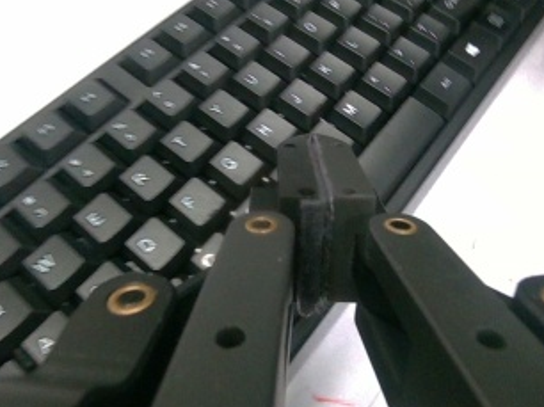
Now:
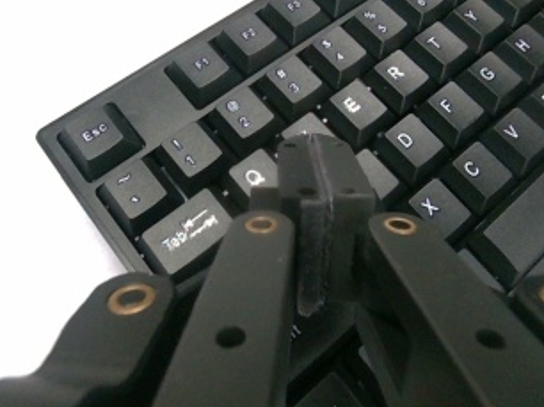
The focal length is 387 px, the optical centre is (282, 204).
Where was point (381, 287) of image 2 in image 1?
on the gripper
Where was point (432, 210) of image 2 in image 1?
hidden
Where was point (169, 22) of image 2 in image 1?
out of view
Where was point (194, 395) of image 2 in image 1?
on the gripper
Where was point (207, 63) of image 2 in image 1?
out of view
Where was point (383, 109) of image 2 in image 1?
[126, 218]
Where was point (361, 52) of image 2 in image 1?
[108, 165]
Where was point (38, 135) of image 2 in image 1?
out of view
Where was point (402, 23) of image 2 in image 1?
[150, 129]
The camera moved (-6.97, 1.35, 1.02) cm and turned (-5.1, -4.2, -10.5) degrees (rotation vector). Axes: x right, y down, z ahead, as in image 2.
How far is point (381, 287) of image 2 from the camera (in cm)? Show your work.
Match in image 1: it moves with the camera, so can't triangulate
Depth by eye ≈ 7.3 cm
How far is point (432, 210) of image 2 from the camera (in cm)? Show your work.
Match in image 1: hidden, so can't triangulate
Depth by eye ≈ 10.6 cm
